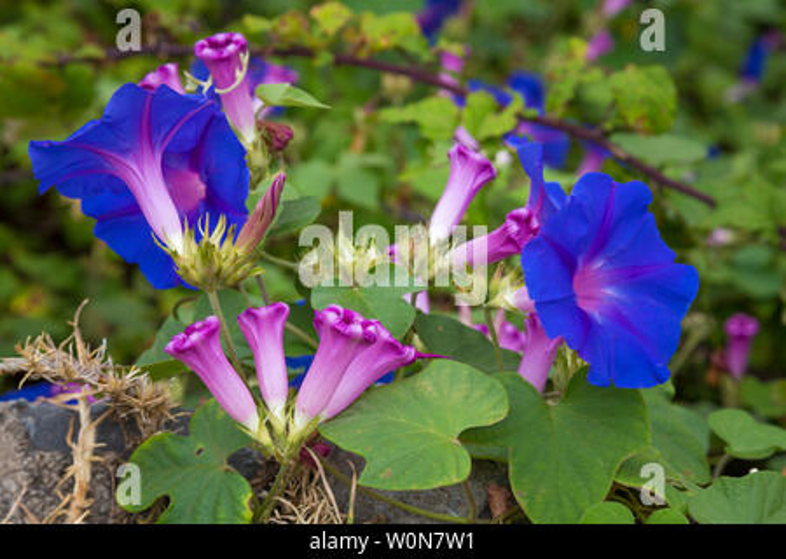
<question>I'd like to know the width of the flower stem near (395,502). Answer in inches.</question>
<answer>0.1</answer>
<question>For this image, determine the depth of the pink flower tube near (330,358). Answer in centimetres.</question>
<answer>44.7</answer>
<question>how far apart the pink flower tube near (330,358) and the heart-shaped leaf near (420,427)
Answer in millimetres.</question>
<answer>41</answer>
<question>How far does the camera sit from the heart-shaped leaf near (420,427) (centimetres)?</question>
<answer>45.4</answer>
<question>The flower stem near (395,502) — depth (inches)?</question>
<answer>18.6</answer>
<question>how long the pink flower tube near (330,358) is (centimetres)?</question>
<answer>4.6</answer>
